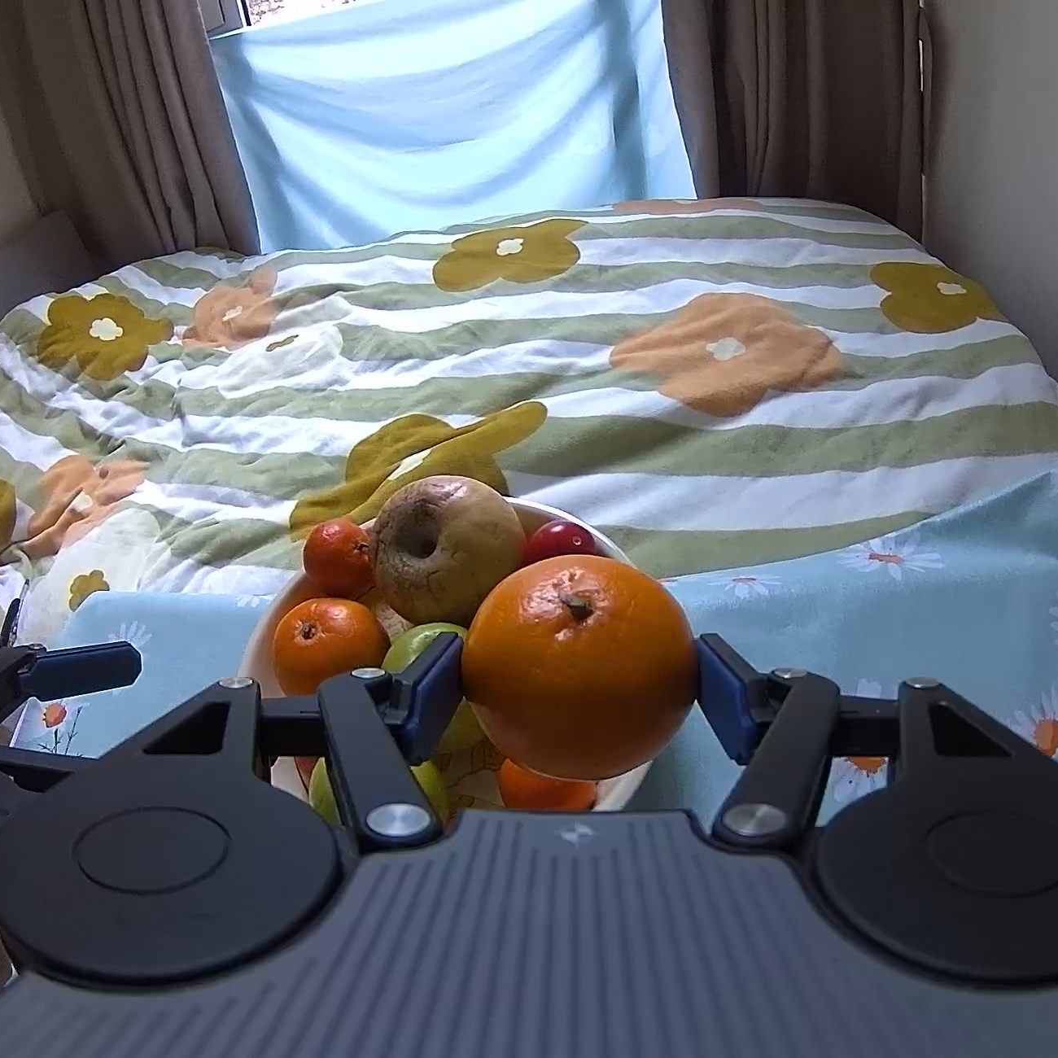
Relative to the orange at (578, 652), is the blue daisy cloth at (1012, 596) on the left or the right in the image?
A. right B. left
A. right
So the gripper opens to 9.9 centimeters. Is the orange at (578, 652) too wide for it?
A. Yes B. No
B. No
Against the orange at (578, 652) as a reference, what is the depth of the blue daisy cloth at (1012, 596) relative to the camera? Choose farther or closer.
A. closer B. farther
B. farther
